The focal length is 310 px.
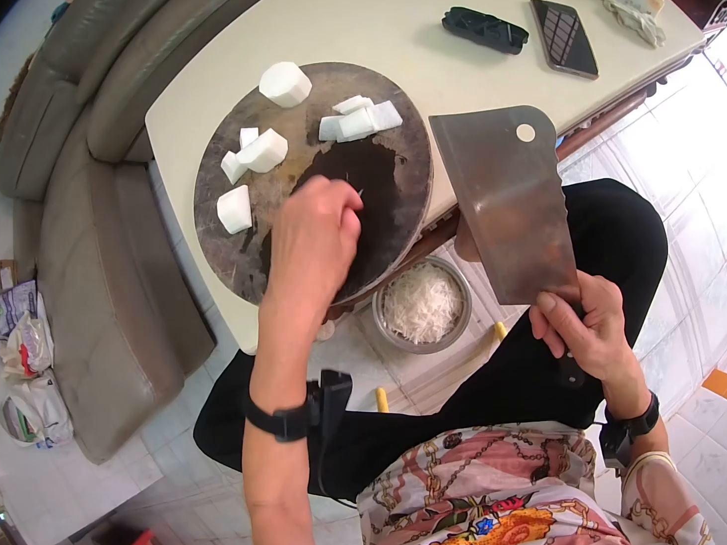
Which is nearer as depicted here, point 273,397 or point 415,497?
point 273,397

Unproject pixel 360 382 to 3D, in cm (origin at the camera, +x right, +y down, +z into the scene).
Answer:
(-0.9, 31.4, 83.3)

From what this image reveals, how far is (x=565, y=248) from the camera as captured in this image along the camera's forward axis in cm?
18.3

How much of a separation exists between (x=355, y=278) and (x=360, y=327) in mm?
544

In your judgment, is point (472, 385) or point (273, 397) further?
point (472, 385)

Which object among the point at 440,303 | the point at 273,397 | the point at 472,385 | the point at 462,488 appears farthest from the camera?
the point at 440,303

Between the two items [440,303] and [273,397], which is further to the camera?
[440,303]

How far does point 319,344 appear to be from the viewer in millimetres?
863

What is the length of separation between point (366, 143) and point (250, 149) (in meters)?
0.131

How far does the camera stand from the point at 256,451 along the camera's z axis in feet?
0.764

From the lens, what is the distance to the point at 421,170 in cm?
28.7

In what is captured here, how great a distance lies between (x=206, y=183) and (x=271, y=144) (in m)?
0.127

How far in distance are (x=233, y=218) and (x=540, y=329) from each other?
1.106 feet

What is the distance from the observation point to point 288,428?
0.233 metres

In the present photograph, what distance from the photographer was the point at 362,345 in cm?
82.9

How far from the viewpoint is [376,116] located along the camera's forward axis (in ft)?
0.952

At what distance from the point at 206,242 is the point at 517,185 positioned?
0.356 metres

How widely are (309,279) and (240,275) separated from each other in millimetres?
159

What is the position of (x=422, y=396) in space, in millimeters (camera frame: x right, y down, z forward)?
(166, 348, 800)

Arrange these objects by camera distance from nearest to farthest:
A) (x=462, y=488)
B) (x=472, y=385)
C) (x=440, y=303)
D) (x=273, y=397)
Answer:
(x=273, y=397)
(x=462, y=488)
(x=472, y=385)
(x=440, y=303)

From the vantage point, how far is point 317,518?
3.049ft

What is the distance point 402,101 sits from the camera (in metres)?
0.291

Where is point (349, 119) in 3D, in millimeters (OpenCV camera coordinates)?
(-17, -163, 295)
